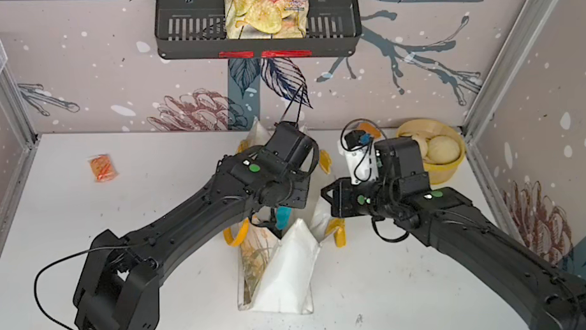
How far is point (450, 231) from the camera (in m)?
0.587
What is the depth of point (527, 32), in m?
1.022
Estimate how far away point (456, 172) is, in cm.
113.1
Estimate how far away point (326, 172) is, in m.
0.890
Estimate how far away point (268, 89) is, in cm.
120.1
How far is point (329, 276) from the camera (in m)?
0.968
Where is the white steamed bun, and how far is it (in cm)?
(439, 149), 111.3 cm
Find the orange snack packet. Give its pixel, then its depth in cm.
(104, 170), 113.2 cm
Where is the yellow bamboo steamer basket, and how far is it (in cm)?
(443, 147), 111.4 cm
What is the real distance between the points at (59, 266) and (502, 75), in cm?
107.7
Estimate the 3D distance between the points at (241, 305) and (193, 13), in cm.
60.2
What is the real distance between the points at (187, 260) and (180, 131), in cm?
71.7
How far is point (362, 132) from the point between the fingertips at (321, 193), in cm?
14.9
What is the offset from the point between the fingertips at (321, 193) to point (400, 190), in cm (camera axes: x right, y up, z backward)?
7.5, 1.3, 20.6
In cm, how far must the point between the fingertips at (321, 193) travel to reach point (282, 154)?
22.8
